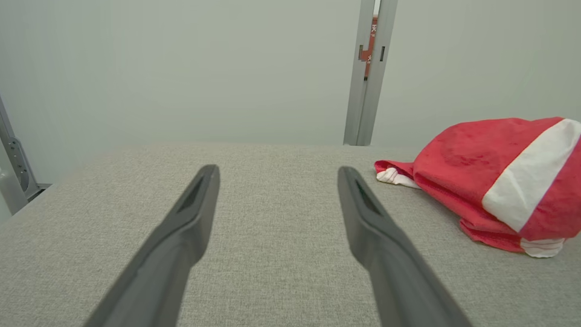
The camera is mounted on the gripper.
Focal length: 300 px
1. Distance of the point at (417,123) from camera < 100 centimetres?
Yes.
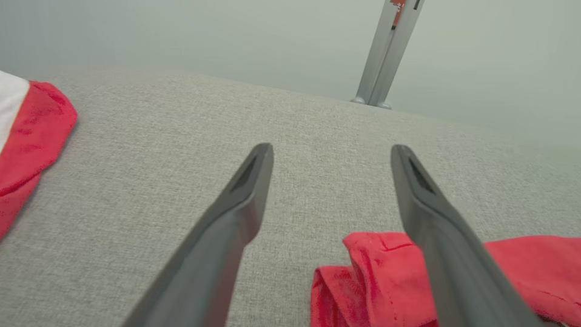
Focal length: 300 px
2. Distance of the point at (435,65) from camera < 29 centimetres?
No.
